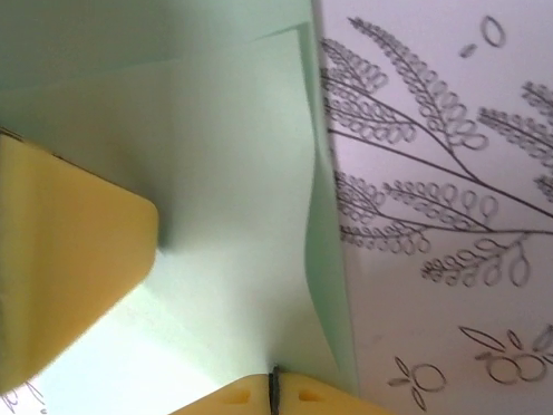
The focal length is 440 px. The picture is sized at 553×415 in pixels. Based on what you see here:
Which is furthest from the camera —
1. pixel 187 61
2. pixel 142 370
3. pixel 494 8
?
pixel 142 370

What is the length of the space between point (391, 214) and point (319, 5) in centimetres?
3.8

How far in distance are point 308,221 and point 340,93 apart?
0.078ft

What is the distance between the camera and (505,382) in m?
0.074

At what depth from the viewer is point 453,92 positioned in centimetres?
6.9

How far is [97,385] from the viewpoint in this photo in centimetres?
11.7

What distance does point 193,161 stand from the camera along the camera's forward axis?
90 millimetres

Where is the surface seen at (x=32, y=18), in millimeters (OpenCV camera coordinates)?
(-56, -43, 100)

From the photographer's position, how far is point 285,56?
0.258ft

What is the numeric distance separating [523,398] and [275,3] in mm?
81

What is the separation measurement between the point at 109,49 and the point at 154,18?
0.013 m

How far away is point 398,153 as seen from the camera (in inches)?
2.92

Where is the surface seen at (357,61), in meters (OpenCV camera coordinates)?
(0.013, -0.024, 0.074)

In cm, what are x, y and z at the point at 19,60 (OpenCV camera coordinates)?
(-6.1, -3.5, 10.4)

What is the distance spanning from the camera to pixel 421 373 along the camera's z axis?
0.080 m

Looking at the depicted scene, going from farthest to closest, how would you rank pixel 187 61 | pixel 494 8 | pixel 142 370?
pixel 142 370 > pixel 187 61 > pixel 494 8

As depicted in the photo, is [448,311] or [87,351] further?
[87,351]

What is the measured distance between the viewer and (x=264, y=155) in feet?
0.275

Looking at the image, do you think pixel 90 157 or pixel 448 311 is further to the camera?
pixel 90 157

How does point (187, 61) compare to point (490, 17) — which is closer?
point (490, 17)

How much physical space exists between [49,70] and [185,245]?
0.052 meters

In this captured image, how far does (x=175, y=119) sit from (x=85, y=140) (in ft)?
0.085

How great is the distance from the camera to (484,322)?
0.074 m
